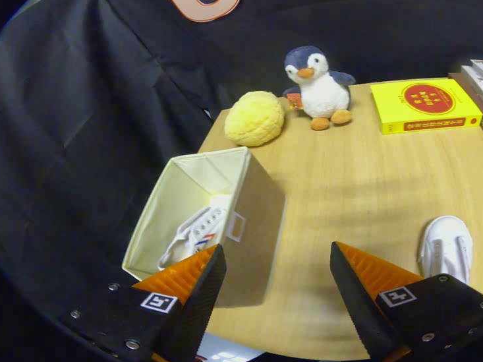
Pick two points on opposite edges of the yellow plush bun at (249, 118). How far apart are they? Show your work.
True size ≈ 14.5 cm
Endpoints: (226, 118), (284, 118)
Apparent size = 284 − 226 = 58 px
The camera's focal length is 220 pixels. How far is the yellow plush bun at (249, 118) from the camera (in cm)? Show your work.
Distance = focal length × true size ÷ apparent size = 220 × 14.5 ÷ 58 = 55.0 cm
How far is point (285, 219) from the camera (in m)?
0.40
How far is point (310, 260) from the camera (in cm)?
32.6
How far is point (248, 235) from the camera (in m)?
0.29
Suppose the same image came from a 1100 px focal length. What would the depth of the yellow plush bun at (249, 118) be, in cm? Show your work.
Distance = focal length × true size ÷ apparent size = 1100 × 14.5 ÷ 58 = 275.0 cm
